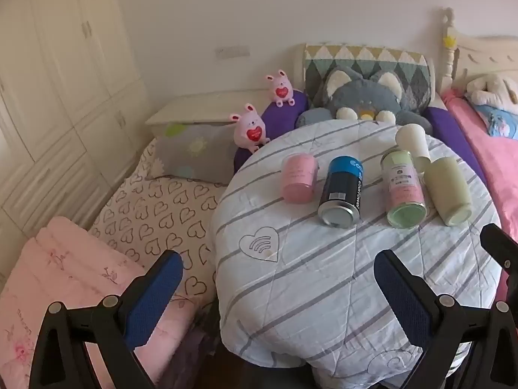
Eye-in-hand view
### Someone faces the lens and wants the pink cup at (x=299, y=169). Starting from the white paper cup at (x=409, y=138), which way should they reach, their right or left?
right

### Is it false that the white paper cup at (x=409, y=138) sits left of the photo's centre?
yes

